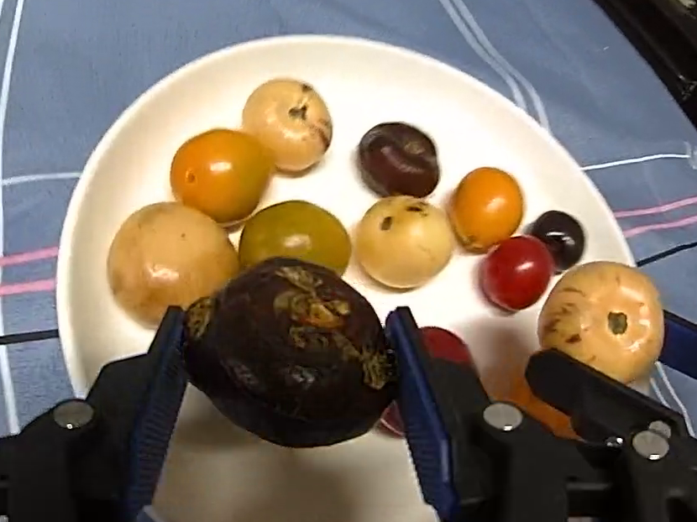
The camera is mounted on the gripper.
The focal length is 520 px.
**To make the dark purple fruit @ 559,230 bump the dark brown fruit @ 288,351 by a sideways shove, should the shove go rightward or leftward, as the camera sees it?**
Leftward

**A vertical line sweeps across the photo from right to left. Which does it reach last, the dark brown fruit @ 288,351 or the dark purple fruit @ 559,230?**
The dark brown fruit

**In a Cartesian frame with y pointing up over the image, would subtracting the y of the dark brown fruit @ 288,351 from the y of the dark purple fruit @ 559,230 give a negative or positive number?**
Positive

**If a loop walks image rows from top to bottom, which of the dark brown fruit @ 288,351 or the dark purple fruit @ 559,230 does it hit last?**
The dark brown fruit

